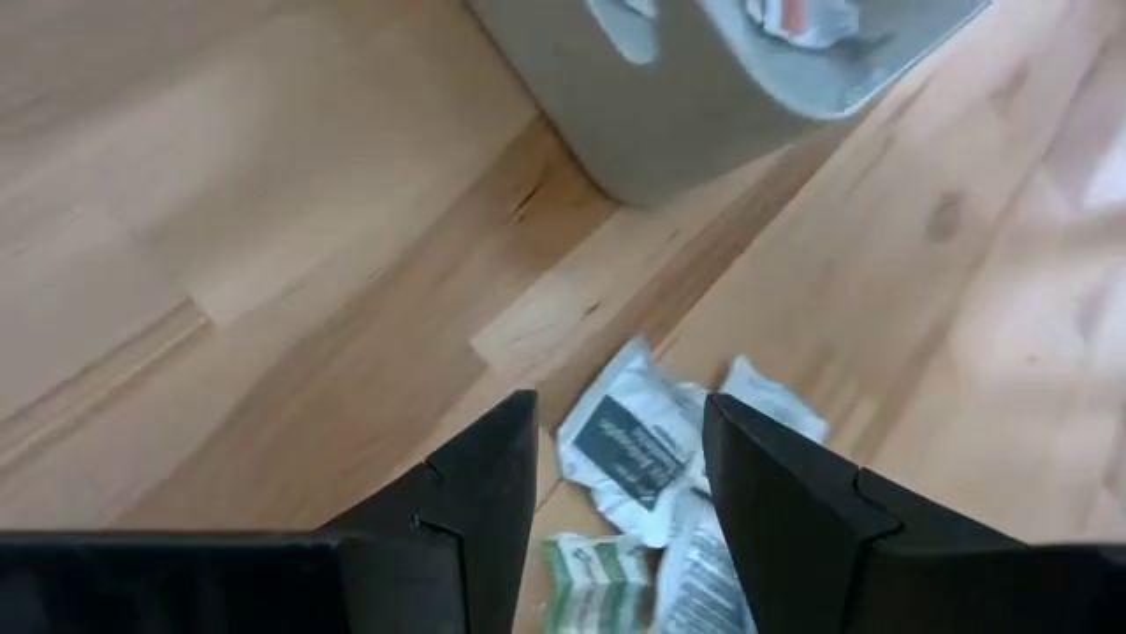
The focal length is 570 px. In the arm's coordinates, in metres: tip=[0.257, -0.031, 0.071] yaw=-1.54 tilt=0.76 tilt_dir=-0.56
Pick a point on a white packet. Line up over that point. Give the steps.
White packet: pixel (630, 441)
Going straight down, the gripper lands at: (494, 438)
Error right in the image ~ 0.043 m
Error up in the image ~ 0.001 m
Image right, in the arm's axes = (cos(yaw), sin(yaw)) = (cos(-1.54), sin(-1.54)) = (0.031, -1.000)
Image up, in the arm's axes = (-sin(yaw), cos(yaw)) = (1.000, 0.031)
Move = error right * image right + error up * image up = 0.043 * (0.031, -1.000) + 0.001 * (1.000, 0.031) = (0.002, -0.043) m
New position = tip + move = (0.257, -0.031) + (0.002, -0.043) = (0.259, -0.074) m
Distance to move = sqrt(0.002**2 + (-0.043)**2) = 0.043 m
Lined up before the move (within 0.02 m)? 0.043 >= 0.02, so no
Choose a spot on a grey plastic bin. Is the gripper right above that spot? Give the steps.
Grey plastic bin: pixel (674, 94)
Going straight down, the gripper lands at: (494, 438)
Error right in the image ~ 0.021 m
Error up in the image ~ 0.082 m
Image right, in the arm's axes = (cos(yaw), sin(yaw)) = (cos(-1.54), sin(-1.54)) = (0.031, -1.000)
Image up, in the arm's axes = (-sin(yaw), cos(yaw)) = (1.000, 0.031)
Move = error right * image right + error up * image up = 0.021 * (0.031, -1.000) + 0.082 * (1.000, 0.031) = (0.083, -0.018) m
New position = tip + move = (0.257, -0.031) + (0.083, -0.018) = (0.340, -0.049) m
Distance to move = sqrt(0.083**2 + (-0.018)**2) = 0.085 m
Lined up (within 0.02 m)? 0.085 >= 0.02, so no
